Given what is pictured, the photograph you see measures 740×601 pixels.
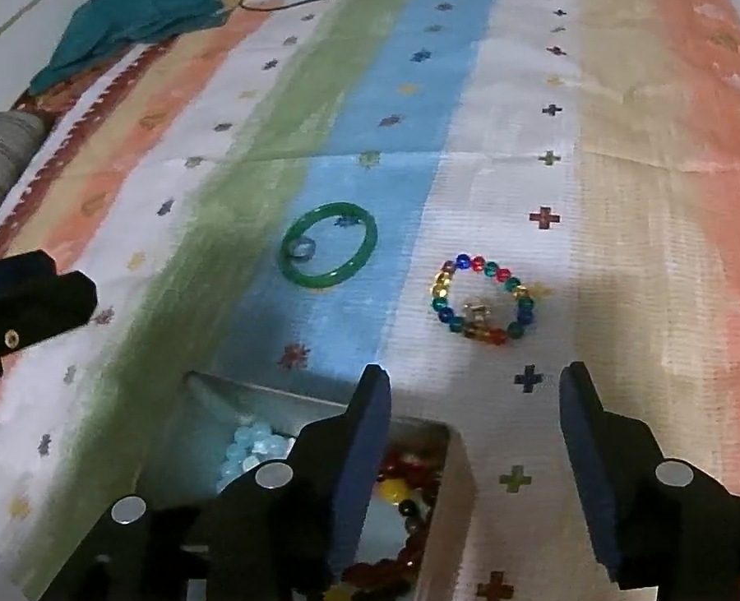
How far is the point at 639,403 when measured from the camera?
0.229m

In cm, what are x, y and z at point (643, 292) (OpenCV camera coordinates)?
(15.7, -0.3, 26.3)

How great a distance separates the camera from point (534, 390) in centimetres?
25.2

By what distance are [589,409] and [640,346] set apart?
0.180 m

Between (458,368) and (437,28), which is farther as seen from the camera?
(437,28)

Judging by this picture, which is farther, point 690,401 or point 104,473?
point 104,473

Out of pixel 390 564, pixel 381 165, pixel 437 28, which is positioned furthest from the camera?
pixel 437 28

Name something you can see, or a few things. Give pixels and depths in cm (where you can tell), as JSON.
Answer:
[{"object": "multicoloured glass-bead bracelet", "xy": [483, 308]}, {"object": "open rectangular metal tin", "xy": [440, 553], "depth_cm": 17.7}]

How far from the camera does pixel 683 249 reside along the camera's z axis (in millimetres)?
267

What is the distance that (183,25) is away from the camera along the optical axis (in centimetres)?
73.1

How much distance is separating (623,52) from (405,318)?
34.9cm

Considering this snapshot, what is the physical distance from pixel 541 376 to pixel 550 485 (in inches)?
2.37

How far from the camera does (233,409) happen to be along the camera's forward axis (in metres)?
0.262

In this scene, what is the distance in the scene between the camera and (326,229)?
367mm

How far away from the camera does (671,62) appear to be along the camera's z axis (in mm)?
379

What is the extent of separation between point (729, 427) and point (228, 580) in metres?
0.248

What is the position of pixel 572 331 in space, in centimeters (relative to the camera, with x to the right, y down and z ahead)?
(11.1, 1.8, 26.4)

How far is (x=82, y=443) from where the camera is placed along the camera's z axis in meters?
0.304
